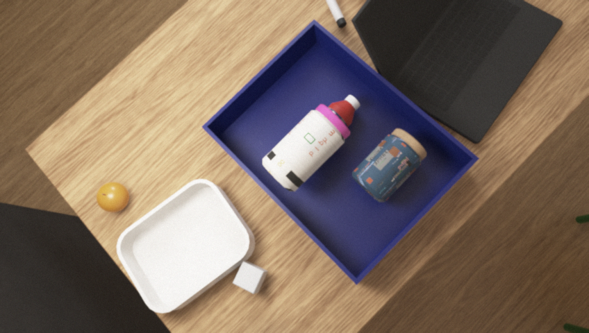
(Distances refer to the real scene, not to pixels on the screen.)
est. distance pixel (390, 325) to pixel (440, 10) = 112.7 centimeters
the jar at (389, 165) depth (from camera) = 73.7 centimeters
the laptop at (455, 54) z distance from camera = 84.7 centimeters
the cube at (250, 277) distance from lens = 76.9 centimeters
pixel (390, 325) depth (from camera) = 155.6 centimeters
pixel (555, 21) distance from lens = 83.8 centimeters
